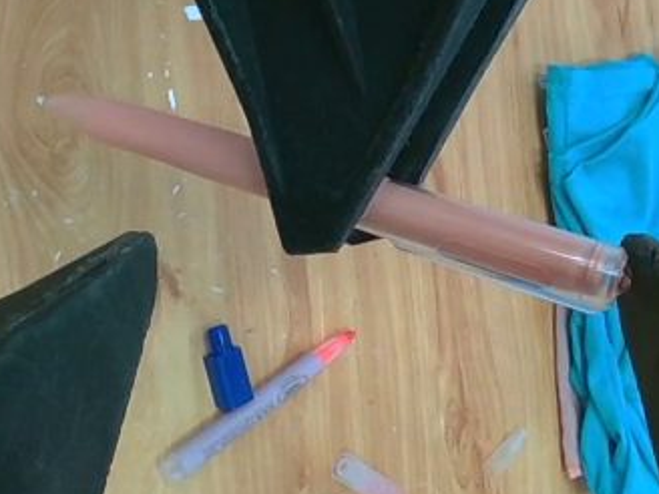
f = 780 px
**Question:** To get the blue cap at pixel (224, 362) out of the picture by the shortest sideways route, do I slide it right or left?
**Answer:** left

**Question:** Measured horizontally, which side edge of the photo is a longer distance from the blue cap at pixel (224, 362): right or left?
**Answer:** right

